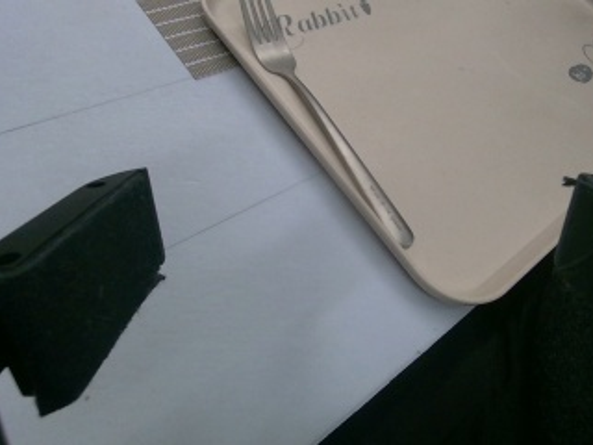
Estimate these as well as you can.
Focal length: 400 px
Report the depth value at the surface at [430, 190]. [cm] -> 23.1 centimetres
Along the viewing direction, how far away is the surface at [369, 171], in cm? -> 22.9 centimetres
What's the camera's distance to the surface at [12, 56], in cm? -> 22.7 centimetres
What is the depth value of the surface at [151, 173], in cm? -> 20.8 centimetres
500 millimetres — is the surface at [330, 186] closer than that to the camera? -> yes
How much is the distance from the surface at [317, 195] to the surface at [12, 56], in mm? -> 179 millimetres
